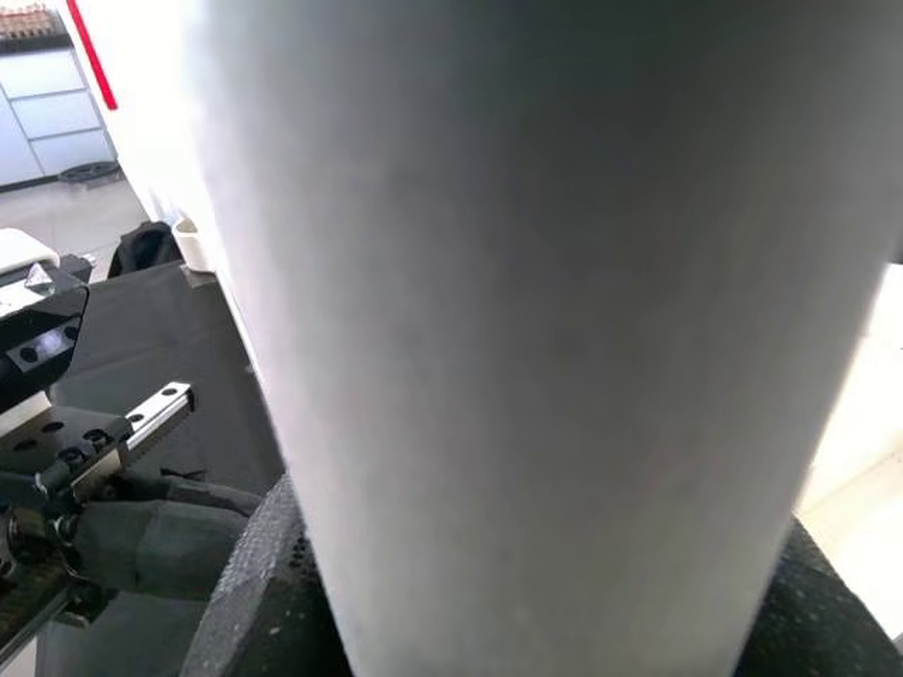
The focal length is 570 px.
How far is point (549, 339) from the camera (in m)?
0.047
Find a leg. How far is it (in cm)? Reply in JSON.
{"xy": [536, 281], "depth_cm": 4.6}
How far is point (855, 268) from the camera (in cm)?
4.8
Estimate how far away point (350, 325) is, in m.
0.049
